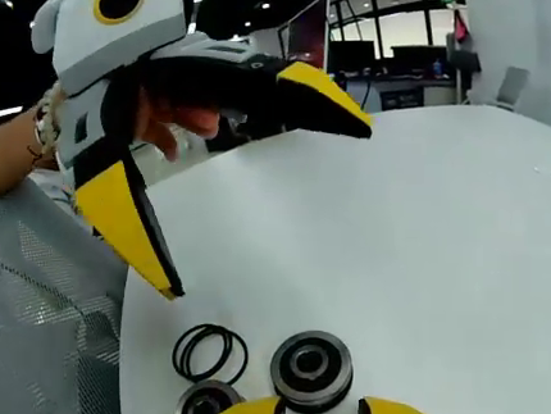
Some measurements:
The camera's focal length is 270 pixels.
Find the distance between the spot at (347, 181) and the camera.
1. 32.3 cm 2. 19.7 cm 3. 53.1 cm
1.
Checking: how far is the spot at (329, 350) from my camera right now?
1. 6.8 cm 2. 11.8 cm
2.
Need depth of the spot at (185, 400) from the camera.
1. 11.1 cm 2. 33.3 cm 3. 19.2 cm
1.
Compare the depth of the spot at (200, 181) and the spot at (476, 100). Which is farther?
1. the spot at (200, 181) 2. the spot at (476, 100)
2.
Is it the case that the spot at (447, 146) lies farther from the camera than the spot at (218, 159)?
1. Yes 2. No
2.
